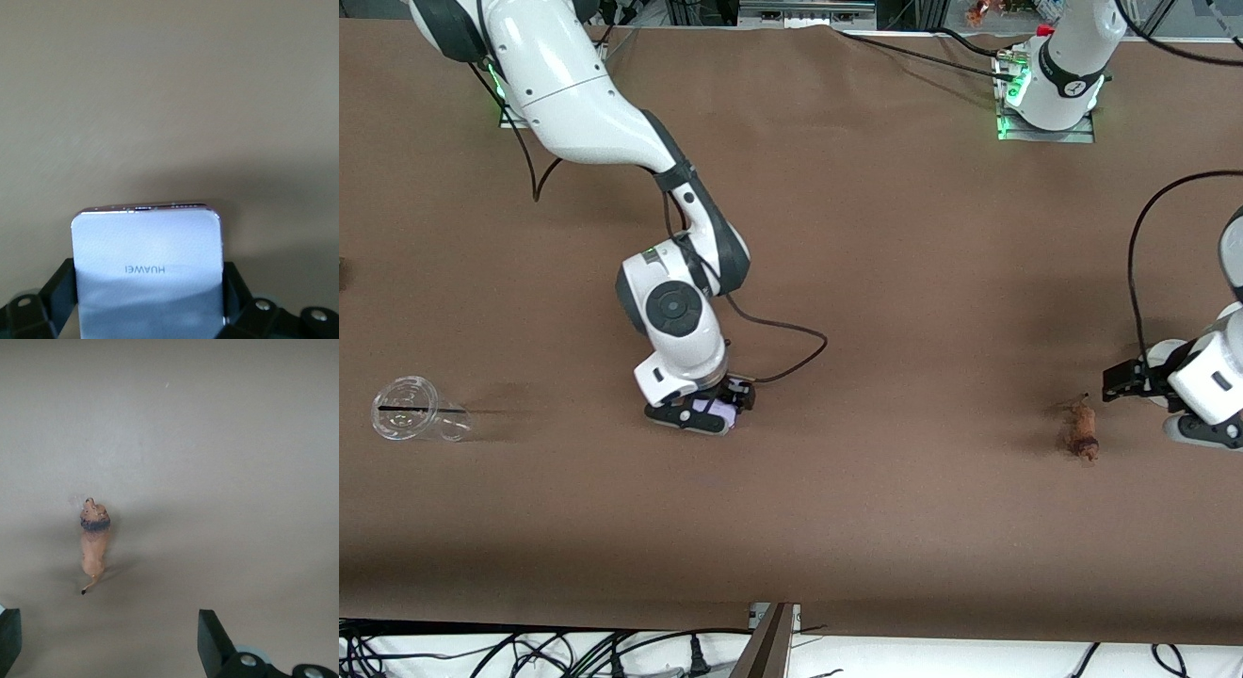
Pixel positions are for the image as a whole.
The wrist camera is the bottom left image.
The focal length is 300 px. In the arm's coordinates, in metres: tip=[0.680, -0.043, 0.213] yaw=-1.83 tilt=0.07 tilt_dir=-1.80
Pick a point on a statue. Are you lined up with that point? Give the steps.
Statue: at (94, 545)
Spot straight below the gripper: (110, 536)
Error right in the image ≈ -0.018 m
Error up in the image ≈ 0.001 m
Image right, in the arm's axes = (cos(yaw), sin(yaw)) = (cos(-1.83), sin(-1.83)) = (-0.256, -0.967)
Image up, in the arm's axes = (-sin(yaw), cos(yaw)) = (0.967, -0.256)
Move = error right * image right + error up * image up = -0.018 * (-0.256, -0.967) + 0.001 * (0.967, -0.256) = (0.006, 0.017) m
Target = tip + move = (0.680, -0.043) + (0.006, 0.017) = (0.686, -0.026) m
Length of the move = sqrt(0.006^2 + 0.017^2) = 0.018 m
Lined up (within 0.02 m)? 0.018 < 0.02, so yes
